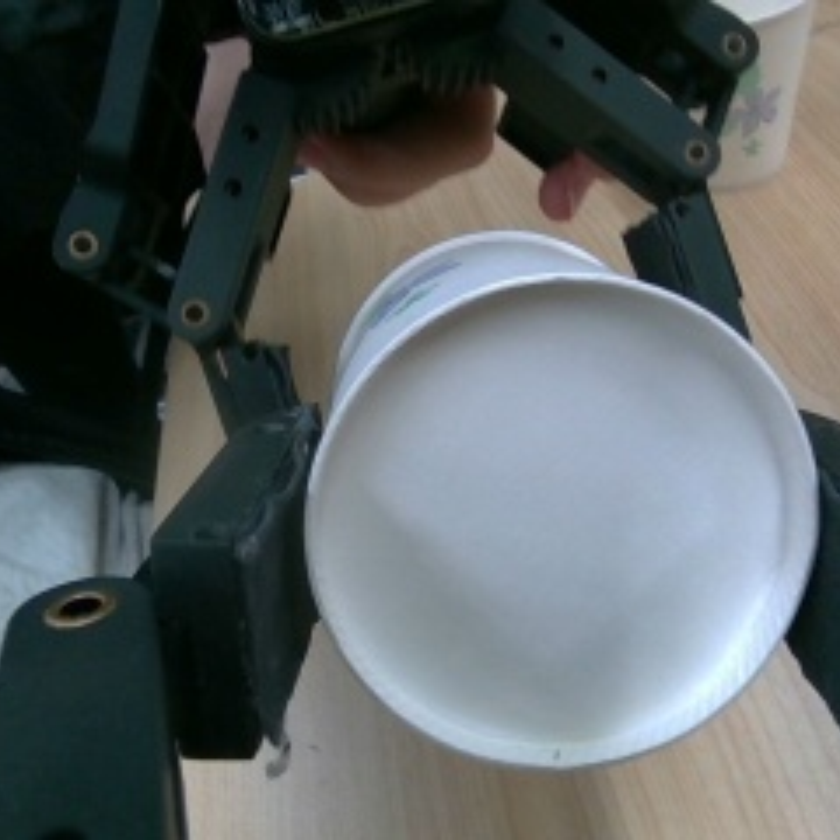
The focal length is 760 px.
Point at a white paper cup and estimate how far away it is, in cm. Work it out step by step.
Position in the image: (561, 502)
Edge pixels: (331, 413), (785, 625)
Size in the image = √((785 - 331)² + (625 - 413)²) = 501 px
Real size ≈ 5.1 cm
Distance = focal length × real size / size in the image = 760 × 5.1 / 501 = 7.7 cm
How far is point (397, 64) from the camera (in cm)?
14.4
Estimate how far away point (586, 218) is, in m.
0.36
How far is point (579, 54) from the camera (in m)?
0.14
